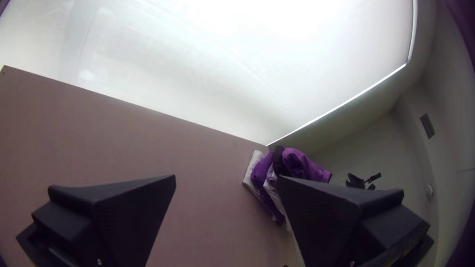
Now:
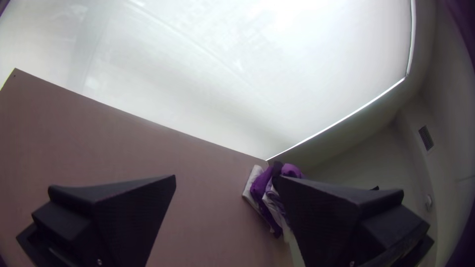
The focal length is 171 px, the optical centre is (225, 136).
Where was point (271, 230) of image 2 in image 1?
[274, 218]
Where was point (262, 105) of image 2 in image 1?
[261, 89]
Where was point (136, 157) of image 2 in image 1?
[133, 147]
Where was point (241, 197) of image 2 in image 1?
[242, 184]
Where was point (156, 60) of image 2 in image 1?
[149, 46]
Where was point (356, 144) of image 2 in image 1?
[357, 129]
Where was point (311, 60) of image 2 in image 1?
[311, 43]
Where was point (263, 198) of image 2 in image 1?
[265, 185]
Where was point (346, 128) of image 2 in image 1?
[347, 113]
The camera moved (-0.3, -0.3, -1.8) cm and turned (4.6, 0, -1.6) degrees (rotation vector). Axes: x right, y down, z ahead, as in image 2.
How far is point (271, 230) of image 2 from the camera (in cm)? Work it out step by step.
Match in image 1: (274, 218)
Lens distortion: too large to triangulate
Depth by eye ~ 66.0 cm
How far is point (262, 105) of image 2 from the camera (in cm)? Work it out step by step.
Match in image 1: (261, 89)
Lens distortion: small
Corrected for the turn = (261, 89) rotated by (-4.6, 0, 1.6) degrees = (261, 104)
Shift in x = 261 - 262 = -1 px, too small to triangulate
Depth by eye ~ 73.1 cm
